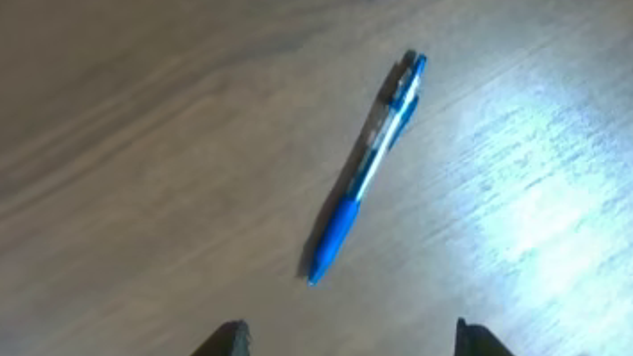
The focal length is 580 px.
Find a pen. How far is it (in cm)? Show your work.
Pixel: (405, 97)
Endpoints: (312, 286), (424, 57)
Size in the image = √((424 − 312)² + (286 − 57)²) = 255 px
Actual size ≈ 14.5 cm
Distance from the camera = focal length × actual size ÷ size in the image = 580 × 14.5 ÷ 255 = 33.0 cm
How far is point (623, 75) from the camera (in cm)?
36.3
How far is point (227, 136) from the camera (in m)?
0.305
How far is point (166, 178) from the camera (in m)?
0.302
